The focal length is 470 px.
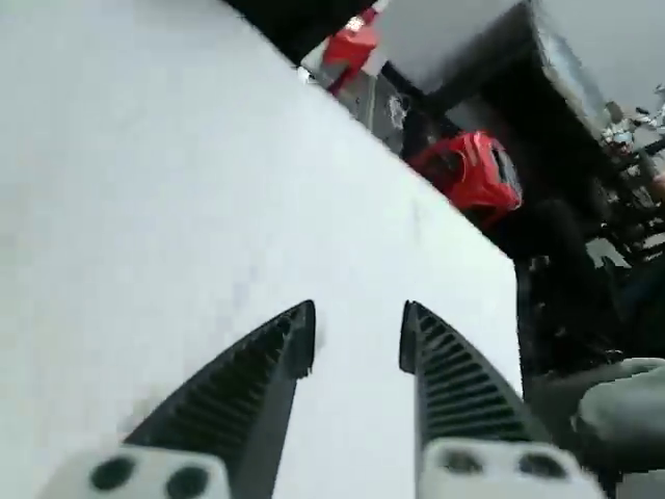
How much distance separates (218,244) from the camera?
31.4cm

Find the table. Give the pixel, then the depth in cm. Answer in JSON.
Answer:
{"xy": [126, 208], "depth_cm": 27.7}

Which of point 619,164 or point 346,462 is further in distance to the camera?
point 619,164

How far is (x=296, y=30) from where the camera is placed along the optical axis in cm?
53.7

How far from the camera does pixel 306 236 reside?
38.0 cm

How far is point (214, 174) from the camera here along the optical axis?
338mm

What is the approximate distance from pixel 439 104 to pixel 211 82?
1.773 m

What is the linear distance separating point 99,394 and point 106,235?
86 mm

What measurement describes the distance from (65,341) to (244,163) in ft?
0.612

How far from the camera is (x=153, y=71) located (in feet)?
1.112

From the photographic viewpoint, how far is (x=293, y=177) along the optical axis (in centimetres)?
40.0

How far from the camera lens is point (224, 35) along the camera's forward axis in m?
0.417

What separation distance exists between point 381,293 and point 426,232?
138mm

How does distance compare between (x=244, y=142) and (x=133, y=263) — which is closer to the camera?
(x=133, y=263)

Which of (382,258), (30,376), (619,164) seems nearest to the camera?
(30,376)

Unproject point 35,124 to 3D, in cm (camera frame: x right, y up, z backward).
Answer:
(-17.0, 7.0, -26.0)

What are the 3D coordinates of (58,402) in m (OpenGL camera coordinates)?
(-0.130, -0.070, -0.214)

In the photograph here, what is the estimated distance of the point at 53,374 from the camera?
217 mm
